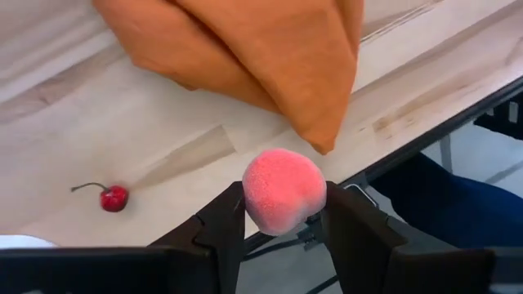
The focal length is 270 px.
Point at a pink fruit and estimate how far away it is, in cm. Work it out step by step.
Location: (284, 190)
Edge pixels: (259, 155), (304, 222)
Size in pixels = √((304 - 259)² + (222 - 155)²) = 81 px
True size ≈ 3.1 cm
Depth = focal length × true size / size in pixels = 270 × 3.1 / 81 = 10.3 cm
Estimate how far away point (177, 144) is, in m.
0.23
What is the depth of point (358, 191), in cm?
29.0
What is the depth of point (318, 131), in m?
0.23
